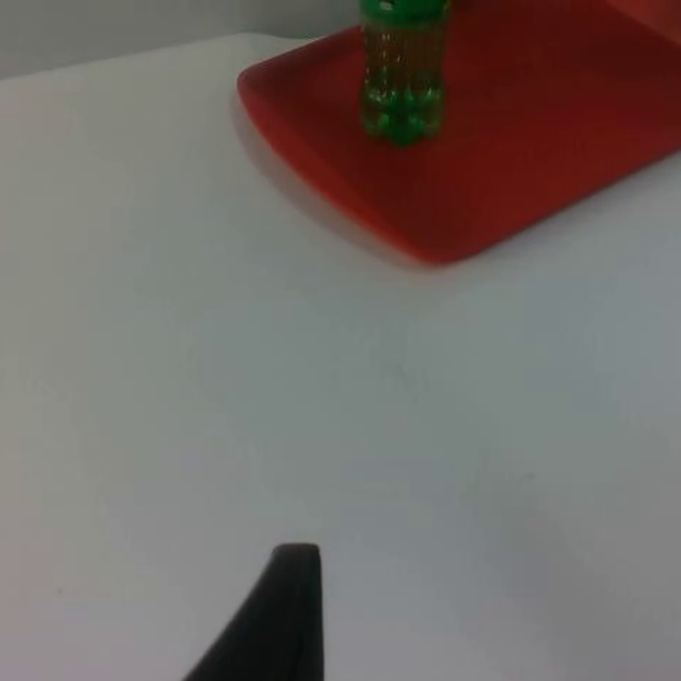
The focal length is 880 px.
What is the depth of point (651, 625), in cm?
41.0
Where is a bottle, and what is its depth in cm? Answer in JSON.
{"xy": [402, 94], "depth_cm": 60.9}
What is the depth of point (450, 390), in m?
0.50
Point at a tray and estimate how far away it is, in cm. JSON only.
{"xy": [572, 92], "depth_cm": 67.7}
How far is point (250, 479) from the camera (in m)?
0.46
